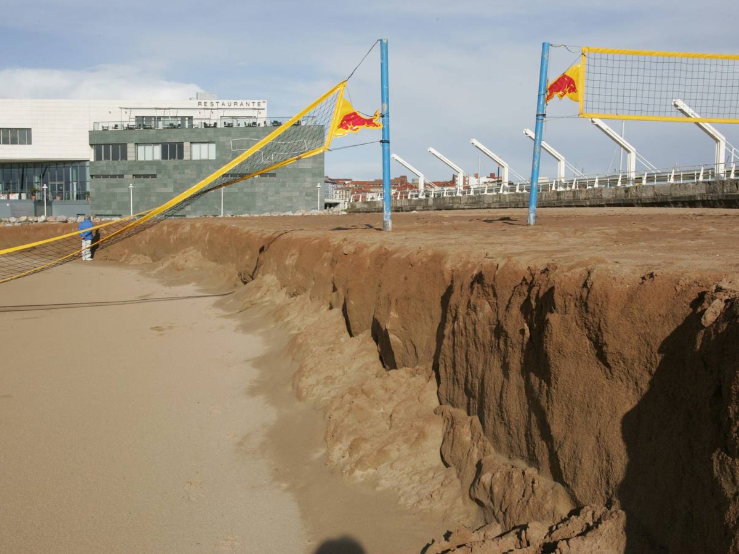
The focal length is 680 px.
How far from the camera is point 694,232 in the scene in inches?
295

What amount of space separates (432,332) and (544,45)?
5688 millimetres

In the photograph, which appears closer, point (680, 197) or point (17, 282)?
point (17, 282)

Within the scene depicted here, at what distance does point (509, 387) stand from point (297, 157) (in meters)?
7.81

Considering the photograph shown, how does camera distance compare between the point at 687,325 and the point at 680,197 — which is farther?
the point at 680,197

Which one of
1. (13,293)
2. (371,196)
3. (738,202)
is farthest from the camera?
(371,196)

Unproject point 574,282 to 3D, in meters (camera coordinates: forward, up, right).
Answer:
(4.17, -0.03, 1.26)

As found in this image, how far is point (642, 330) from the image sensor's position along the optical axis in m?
3.61

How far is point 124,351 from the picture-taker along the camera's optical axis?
9323mm

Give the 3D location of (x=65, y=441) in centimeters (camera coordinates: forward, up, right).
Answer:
(624, -149, -274)

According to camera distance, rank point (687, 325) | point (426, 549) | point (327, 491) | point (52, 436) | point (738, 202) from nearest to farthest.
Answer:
1. point (687, 325)
2. point (426, 549)
3. point (327, 491)
4. point (52, 436)
5. point (738, 202)

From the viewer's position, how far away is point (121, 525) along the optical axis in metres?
4.93

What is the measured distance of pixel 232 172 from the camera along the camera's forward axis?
40356 mm

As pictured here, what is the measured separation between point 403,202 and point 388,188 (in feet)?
100

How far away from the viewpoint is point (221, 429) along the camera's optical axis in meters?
6.64

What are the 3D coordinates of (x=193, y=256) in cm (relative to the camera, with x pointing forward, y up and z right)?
(1841, 55, -471)

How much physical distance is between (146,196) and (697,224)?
158 feet

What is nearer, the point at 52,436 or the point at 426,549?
the point at 426,549

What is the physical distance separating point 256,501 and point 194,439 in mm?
1347

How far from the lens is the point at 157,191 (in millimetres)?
51354

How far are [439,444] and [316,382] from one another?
228cm

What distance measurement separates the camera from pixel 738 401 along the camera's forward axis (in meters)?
2.78

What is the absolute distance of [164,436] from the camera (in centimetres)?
643
